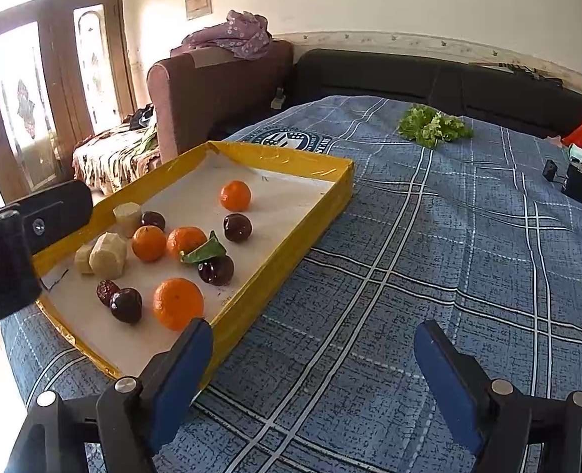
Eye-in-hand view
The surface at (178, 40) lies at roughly 87 inches from the camera.
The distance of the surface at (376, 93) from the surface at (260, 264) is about 58 inches.
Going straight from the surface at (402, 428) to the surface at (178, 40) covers 117 inches.
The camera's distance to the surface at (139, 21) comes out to 89 inches.
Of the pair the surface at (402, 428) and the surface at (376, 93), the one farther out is the surface at (376, 93).
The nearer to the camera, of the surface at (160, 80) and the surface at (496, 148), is the surface at (496, 148).
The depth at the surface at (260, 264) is 10 inches.
